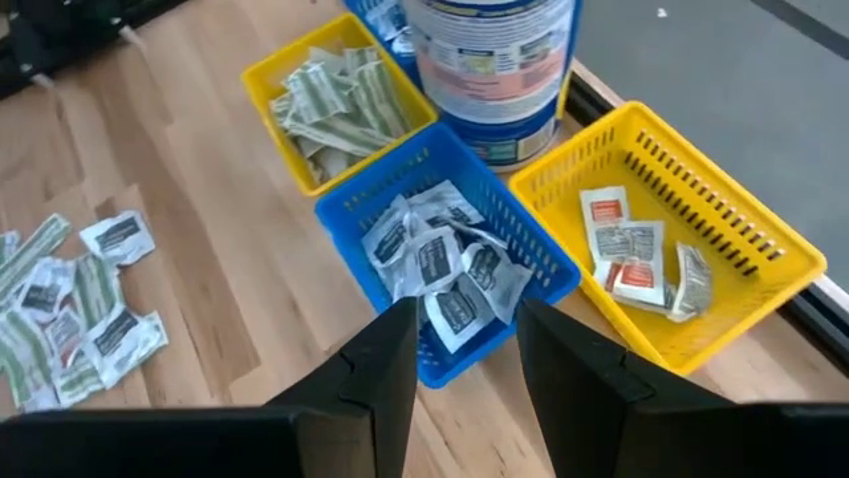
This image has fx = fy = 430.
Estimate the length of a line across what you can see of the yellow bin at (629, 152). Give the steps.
Actual span ≈ 15.2 cm
Edges: (585, 130), (748, 327)
Apparent span = √((748 - 585)² + (327 - 130)²) = 256 px
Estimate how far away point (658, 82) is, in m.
1.391
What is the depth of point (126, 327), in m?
0.344
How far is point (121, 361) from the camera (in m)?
0.331
